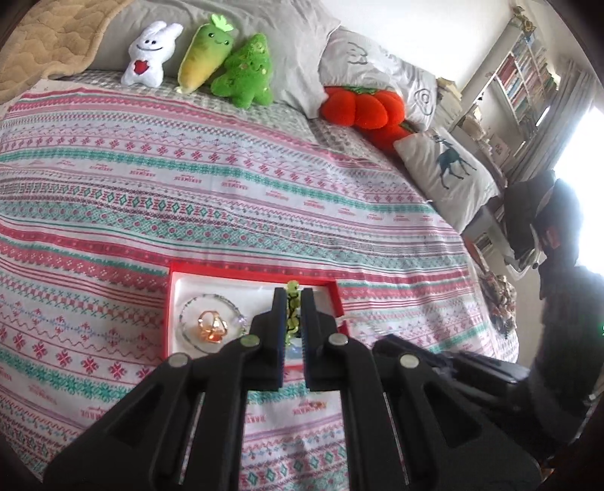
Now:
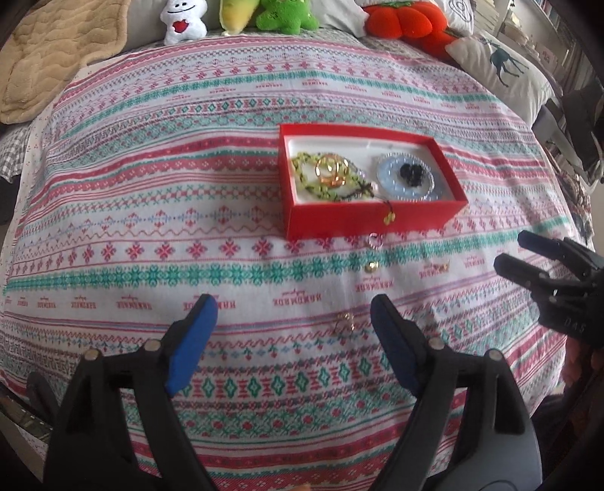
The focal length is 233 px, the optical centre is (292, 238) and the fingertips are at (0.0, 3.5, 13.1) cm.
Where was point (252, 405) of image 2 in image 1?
out of view
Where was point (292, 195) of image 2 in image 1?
[168, 345]
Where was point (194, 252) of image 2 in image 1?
[88, 367]
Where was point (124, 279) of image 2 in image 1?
[32, 373]
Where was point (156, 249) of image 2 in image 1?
[57, 354]
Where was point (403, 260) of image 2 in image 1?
[278, 399]
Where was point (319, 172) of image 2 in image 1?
[198, 323]
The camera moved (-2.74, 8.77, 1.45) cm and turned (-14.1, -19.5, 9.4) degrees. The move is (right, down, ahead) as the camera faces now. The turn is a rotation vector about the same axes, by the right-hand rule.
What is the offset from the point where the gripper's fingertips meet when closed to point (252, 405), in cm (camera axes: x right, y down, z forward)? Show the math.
In image 1: out of view, so can't triangulate
Depth by eye ≈ 13.7 cm
Right of the camera ≈ -2.9 cm
Down from the camera ≈ 12.2 cm
Offset = (right, down, depth) - fingertips = (-2.9, 12.2, 13.7) - (0.0, 3.5, 13.1) = (-2.9, 8.7, 0.6) cm
Would closing now pinch that exact spot? no
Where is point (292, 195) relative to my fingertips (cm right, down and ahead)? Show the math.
In image 1: (168, 345)
Lens distortion: too large to triangulate
Depth by eye ≈ 16.0 cm
Right of the camera = (x - centre x) * depth / focal length = (292 - 292) * 16.0 / 233 = 0.0 cm
Down from the camera = (y - centre y) * depth / focal length = (195 - 238) * 16.0 / 233 = -3.0 cm
Offset = (right, down, depth) - fingertips = (0.0, -3.0, 16.0) - (0.0, 3.5, 13.1) = (0.0, -6.5, 2.9) cm
Would closing now pinch that exact spot? no
